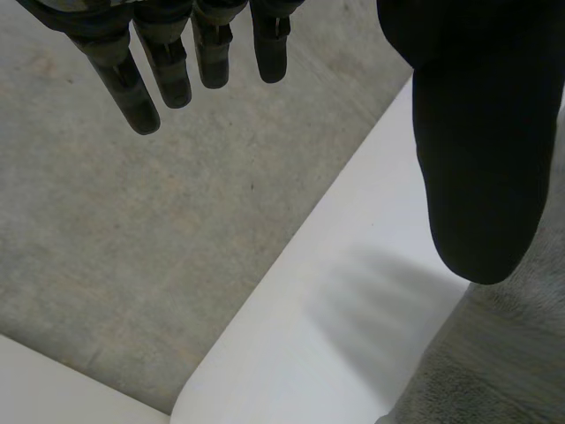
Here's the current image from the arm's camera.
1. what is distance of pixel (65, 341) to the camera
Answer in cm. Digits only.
48.2
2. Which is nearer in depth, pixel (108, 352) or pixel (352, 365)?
pixel (352, 365)
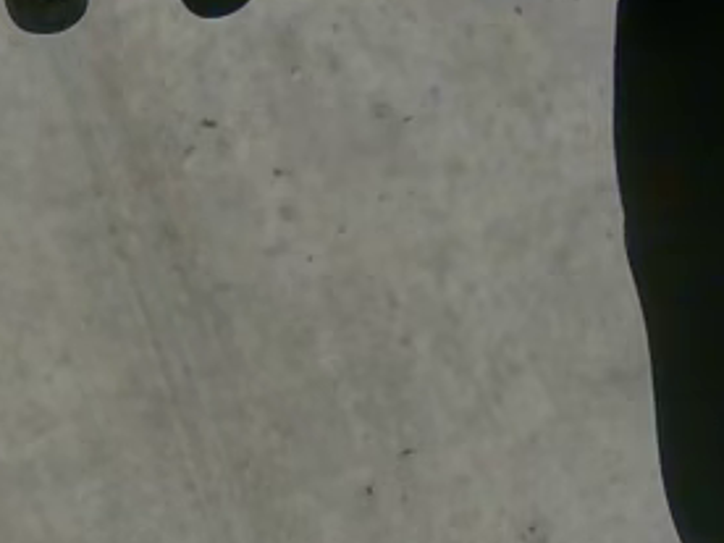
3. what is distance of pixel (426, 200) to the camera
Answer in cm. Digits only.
75.4
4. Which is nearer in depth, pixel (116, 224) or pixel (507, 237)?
pixel (116, 224)
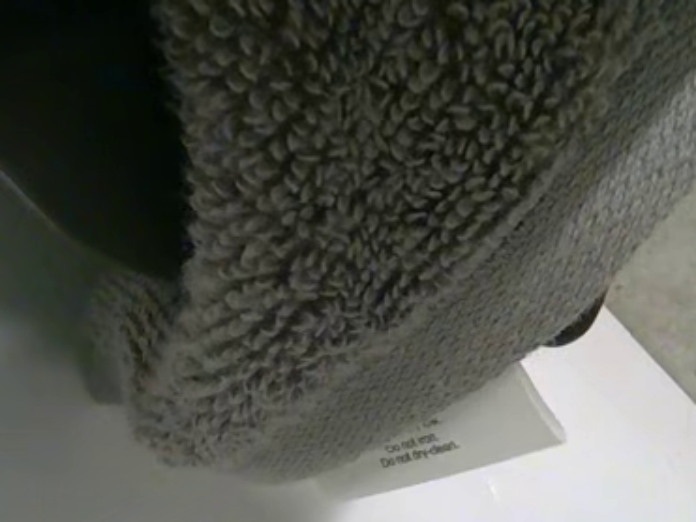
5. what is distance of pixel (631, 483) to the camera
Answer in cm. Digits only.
38.0
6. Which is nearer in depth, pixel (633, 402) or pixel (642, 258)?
pixel (633, 402)
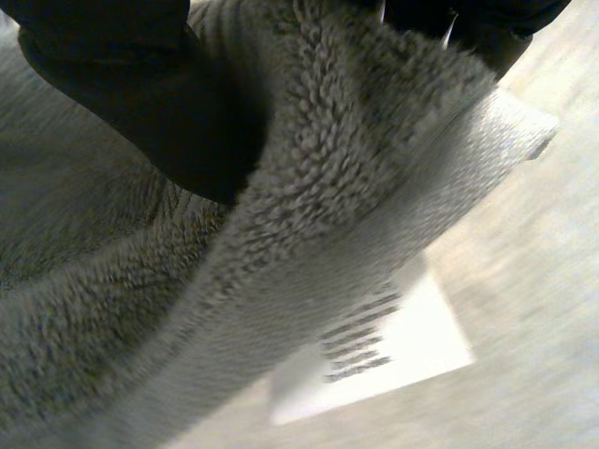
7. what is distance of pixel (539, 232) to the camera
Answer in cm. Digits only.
56.6
